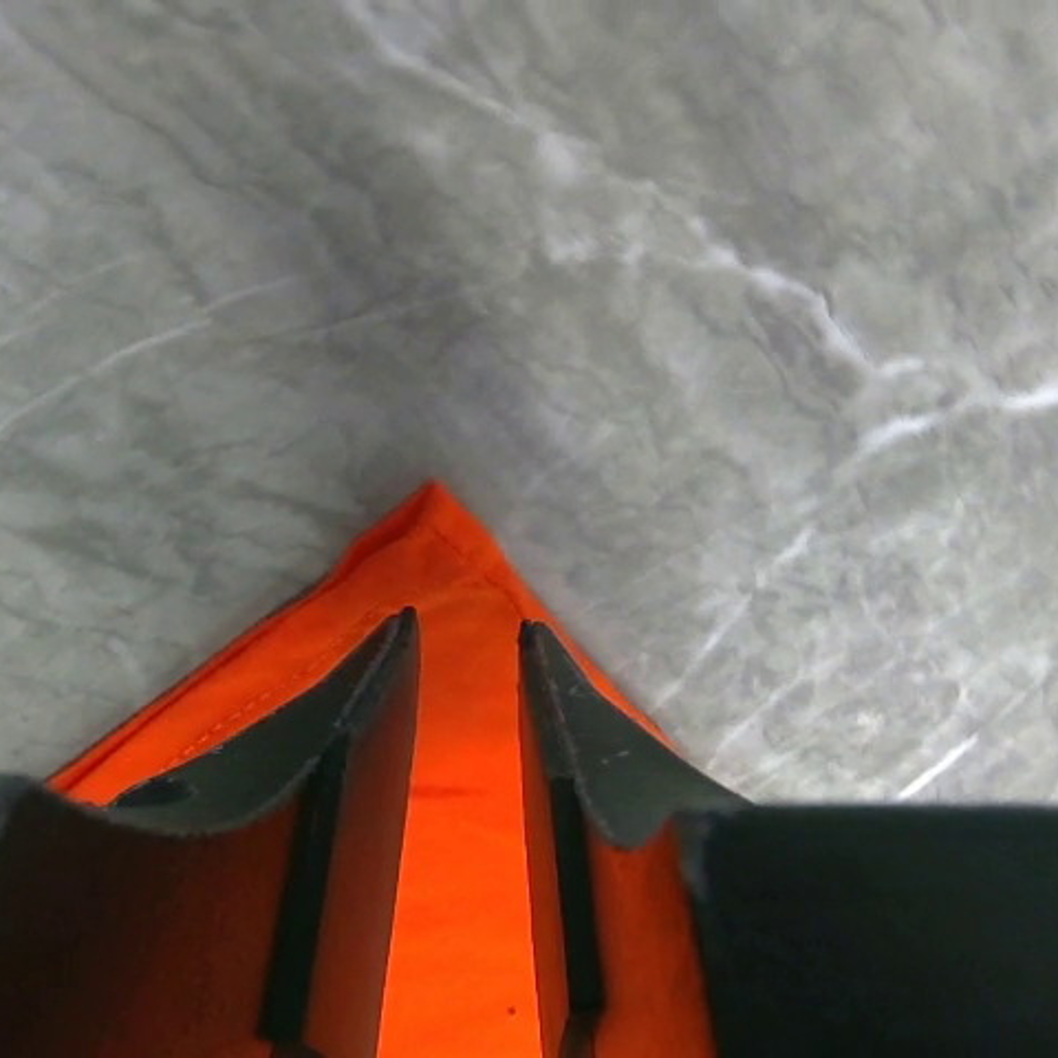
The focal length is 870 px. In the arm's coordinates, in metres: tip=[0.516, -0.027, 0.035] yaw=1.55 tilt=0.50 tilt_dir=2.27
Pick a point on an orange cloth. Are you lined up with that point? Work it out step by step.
Orange cloth: pixel (457, 997)
Spot straight below the gripper: (432, 577)
Gap right in the picture ~ 0.003 m
Gap up in the picture ~ -0.153 m
Picture right, in the arm's axes = (cos(yaw), sin(yaw)) = (cos(1.55), sin(1.55)) = (0.021, 1.000)
Picture up, in the arm's axes = (-sin(yaw), cos(yaw)) = (-1.000, 0.021)
Move = gap right * picture right + gap up * picture up = 0.003 * (0.021, 1.000) + (-0.153) * (-1.000, 0.021) = (0.153, 0.000) m
Target = tip + move = (0.516, -0.027) + (0.153, 0.000) = (0.669, -0.027) m
Length of the move = sqrt(0.153**2 + 0.000**2) = 0.153 m
Lined up (within 0.02 m)? 0.153 >= 0.02, so no
